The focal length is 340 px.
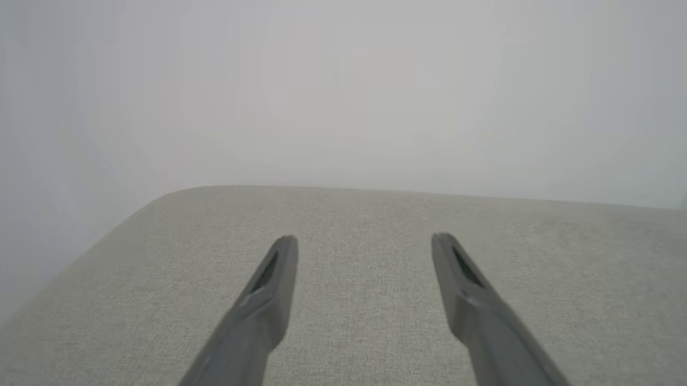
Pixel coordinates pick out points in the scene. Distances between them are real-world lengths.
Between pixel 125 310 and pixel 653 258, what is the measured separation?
0.477 meters

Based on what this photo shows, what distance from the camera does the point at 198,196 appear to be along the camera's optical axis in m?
0.492

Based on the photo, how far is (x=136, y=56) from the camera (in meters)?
0.583

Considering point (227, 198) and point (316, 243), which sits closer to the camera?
point (316, 243)

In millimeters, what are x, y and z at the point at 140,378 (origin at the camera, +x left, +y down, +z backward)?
(141, 129, -237)

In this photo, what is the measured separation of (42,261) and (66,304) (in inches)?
22.65

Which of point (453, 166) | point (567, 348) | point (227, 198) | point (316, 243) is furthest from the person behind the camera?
point (453, 166)

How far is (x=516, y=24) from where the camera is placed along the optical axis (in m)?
0.535

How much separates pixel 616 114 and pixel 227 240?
72.7 centimetres

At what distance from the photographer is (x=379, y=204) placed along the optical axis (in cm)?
41.9

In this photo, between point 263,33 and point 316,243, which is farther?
point 263,33

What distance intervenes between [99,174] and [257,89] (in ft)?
1.254

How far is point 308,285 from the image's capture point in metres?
0.303

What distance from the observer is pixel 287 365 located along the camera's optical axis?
0.239m

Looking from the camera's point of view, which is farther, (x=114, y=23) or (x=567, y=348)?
(x=114, y=23)

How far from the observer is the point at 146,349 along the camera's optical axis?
256mm

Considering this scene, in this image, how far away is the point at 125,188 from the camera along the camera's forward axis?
0.711m

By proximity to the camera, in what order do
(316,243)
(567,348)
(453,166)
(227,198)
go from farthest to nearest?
(453,166), (227,198), (316,243), (567,348)

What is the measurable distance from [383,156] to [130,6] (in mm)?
490

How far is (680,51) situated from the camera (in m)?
0.542

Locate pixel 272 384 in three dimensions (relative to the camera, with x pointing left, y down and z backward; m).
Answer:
(0.048, 0.130, -0.228)

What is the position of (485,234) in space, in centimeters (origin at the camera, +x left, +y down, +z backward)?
(-15.1, 4.4, -34.3)

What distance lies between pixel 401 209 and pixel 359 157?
0.893 ft
